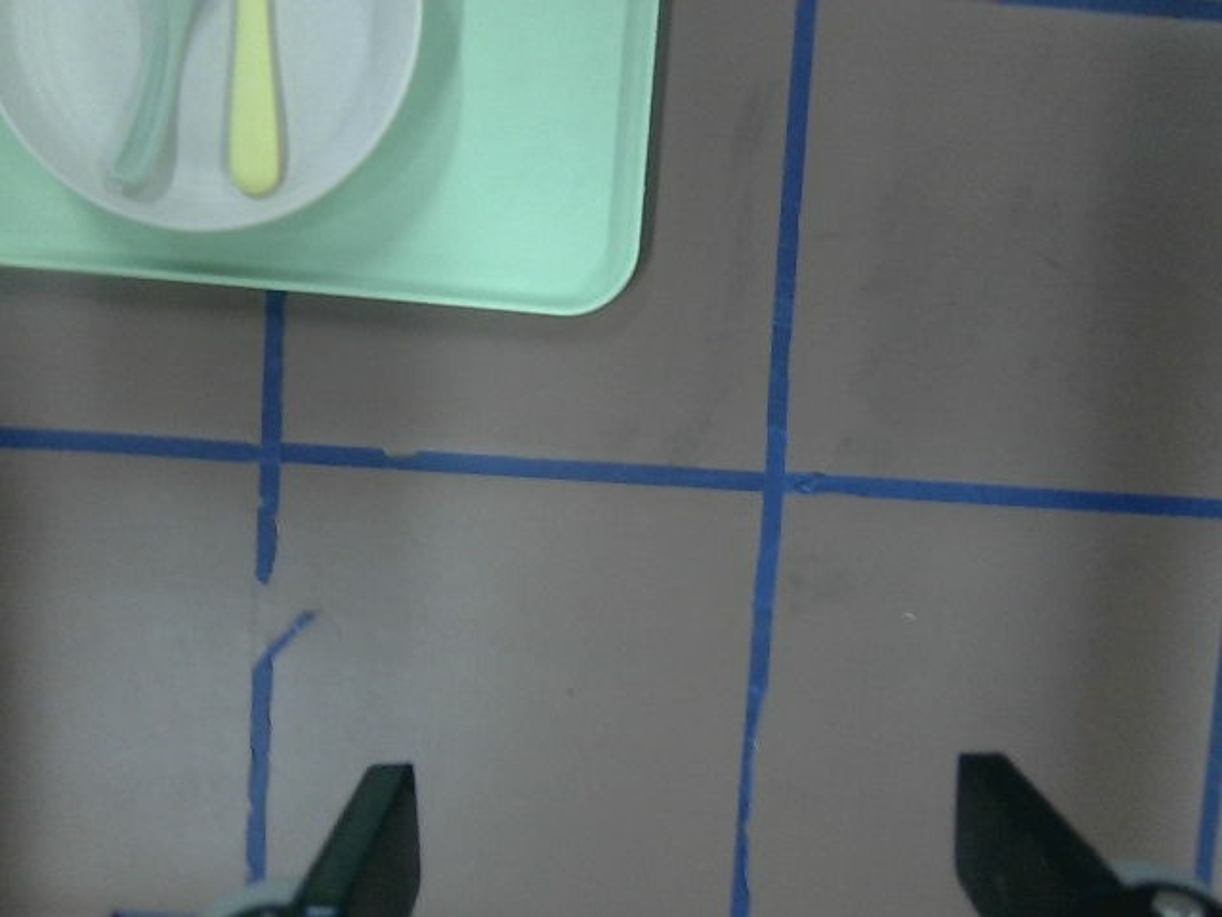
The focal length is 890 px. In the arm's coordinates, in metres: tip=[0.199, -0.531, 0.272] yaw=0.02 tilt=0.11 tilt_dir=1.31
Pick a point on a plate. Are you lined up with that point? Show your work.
Plate: at (69, 52)
Spot straight below the gripper: (629, 577)
Offset right in the picture ≈ -0.253 m
Offset up in the picture ≈ 0.251 m
Picture right, in the arm's axes = (cos(yaw), sin(yaw)) = (cos(0.02), sin(0.02)) = (1.000, 0.020)
Picture up, in the arm's axes = (-sin(yaw), cos(yaw)) = (-0.020, 1.000)
Move = offset right × picture right + offset up × picture up = -0.253 × (1.000, 0.020) + 0.251 × (-0.020, 1.000) = (-0.258, 0.246) m
Goal = tip + move = (0.199, -0.531) + (-0.258, 0.246) = (-0.059, -0.285) m
Length of the move = √((-0.258)² + 0.246²) = 0.356 m
Lined up (within 0.02 m)? 0.356 ≥ 0.02, so no
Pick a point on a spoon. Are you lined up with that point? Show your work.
Spoon: at (256, 144)
Spot straight below the gripper: (629, 577)
Offset right in the picture ≈ -0.169 m
Offset up in the picture ≈ 0.208 m
Picture right, in the arm's axes = (cos(yaw), sin(yaw)) = (cos(0.02), sin(0.02)) = (1.000, 0.020)
Picture up, in the arm's axes = (-sin(yaw), cos(yaw)) = (-0.020, 1.000)
Move = offset right × picture right + offset up × picture up = -0.169 × (1.000, 0.020) + 0.208 × (-0.020, 1.000) = (-0.173, 0.205) m
Goal = tip + move = (0.199, -0.531) + (-0.173, 0.205) = (0.026, -0.326) m
Length of the move = √((-0.173)² + 0.205²) = 0.268 m
Lined up (within 0.02 m)? 0.268 ≥ 0.02, so no
